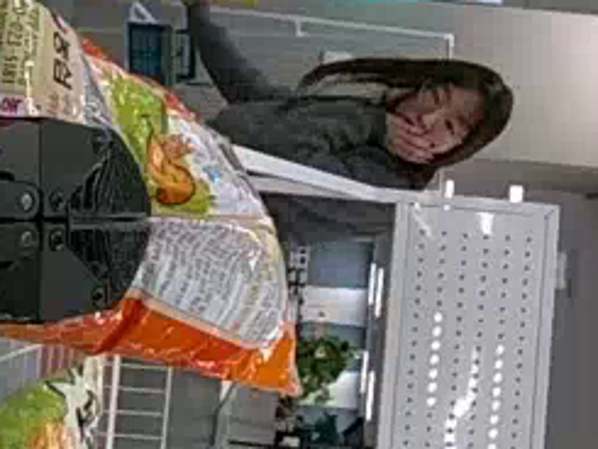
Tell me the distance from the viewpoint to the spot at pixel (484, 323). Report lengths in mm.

606 mm from the camera.

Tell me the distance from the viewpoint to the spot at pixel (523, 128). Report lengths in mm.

2193 mm from the camera.

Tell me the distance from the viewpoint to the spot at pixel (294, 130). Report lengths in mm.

1073 mm from the camera.

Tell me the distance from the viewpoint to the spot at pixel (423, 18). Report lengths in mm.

2218 mm from the camera.

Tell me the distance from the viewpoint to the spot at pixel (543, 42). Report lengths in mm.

2207 mm from the camera.

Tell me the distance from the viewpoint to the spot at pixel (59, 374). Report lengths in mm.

511 mm from the camera.

